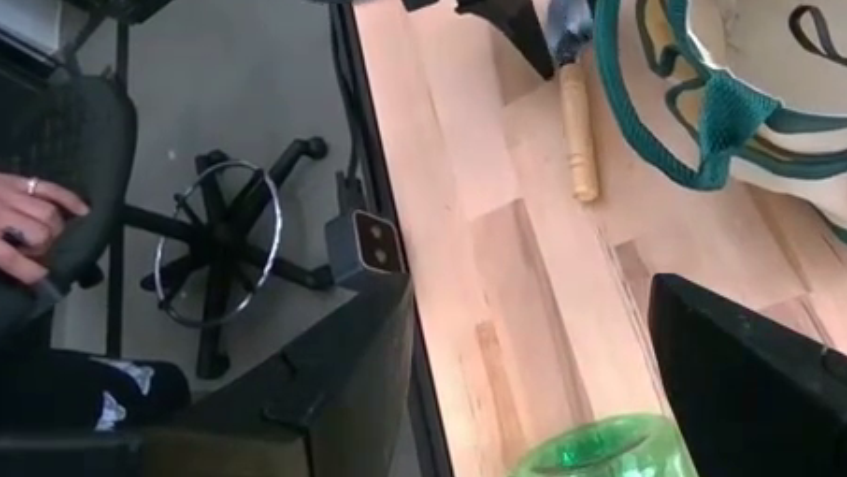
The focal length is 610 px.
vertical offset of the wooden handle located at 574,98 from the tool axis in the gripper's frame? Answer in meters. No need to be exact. Go 0.03 m down.
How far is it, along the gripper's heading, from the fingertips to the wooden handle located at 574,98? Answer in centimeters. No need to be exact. 30 cm ahead.
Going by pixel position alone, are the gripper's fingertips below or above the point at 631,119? In the photo, the gripper's fingertips are below the point at 631,119.
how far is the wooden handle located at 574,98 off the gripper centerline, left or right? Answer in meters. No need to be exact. From here, 0.05 m right.
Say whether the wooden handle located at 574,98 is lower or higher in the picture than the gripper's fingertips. In the picture, the wooden handle located at 574,98 appears higher than the gripper's fingertips.
